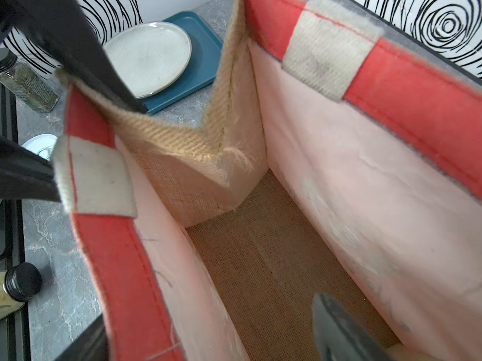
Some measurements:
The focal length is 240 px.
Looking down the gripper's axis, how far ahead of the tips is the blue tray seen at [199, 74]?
0.413 meters more.
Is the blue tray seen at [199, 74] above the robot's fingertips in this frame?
Yes.
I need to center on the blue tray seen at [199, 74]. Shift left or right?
From what I can see, left.
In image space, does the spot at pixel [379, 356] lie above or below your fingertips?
In the image, the spot at pixel [379, 356] is below the fingertips.
